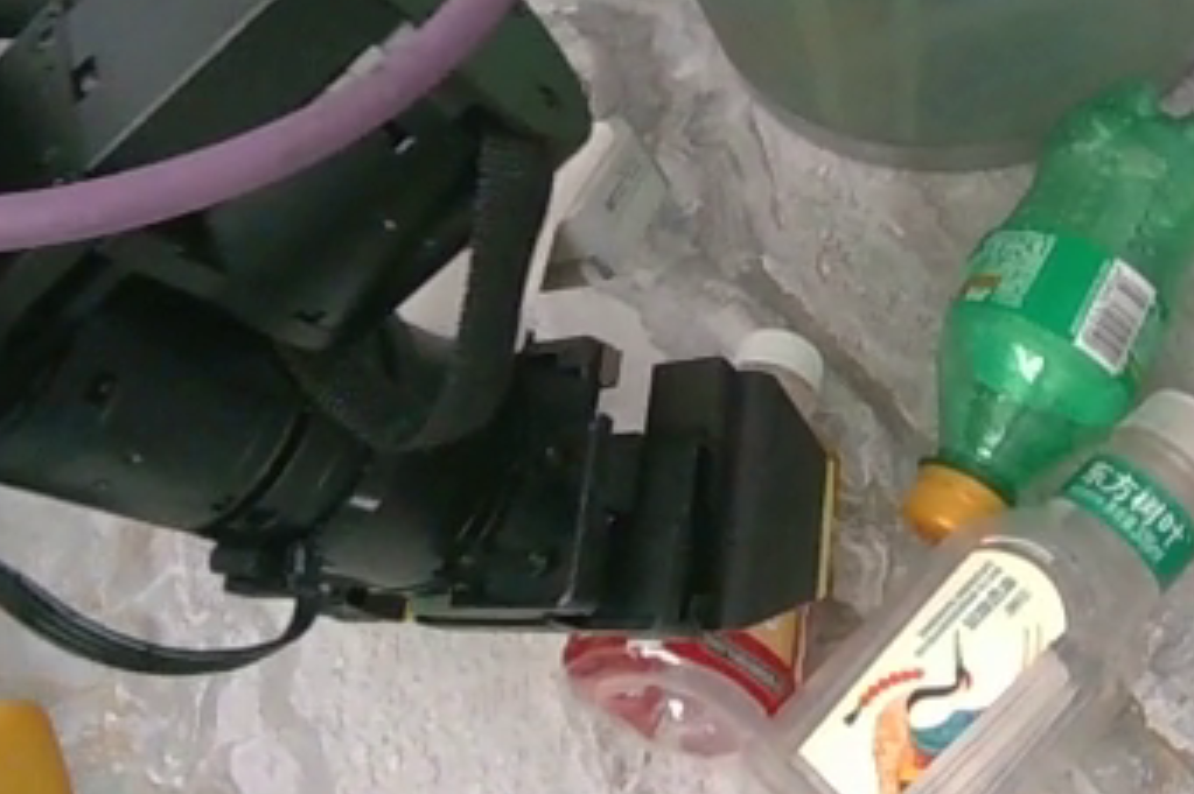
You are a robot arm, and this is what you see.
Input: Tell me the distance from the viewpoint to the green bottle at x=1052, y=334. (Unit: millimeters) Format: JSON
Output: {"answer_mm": 395}
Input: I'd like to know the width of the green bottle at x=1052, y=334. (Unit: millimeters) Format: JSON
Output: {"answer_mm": 59}
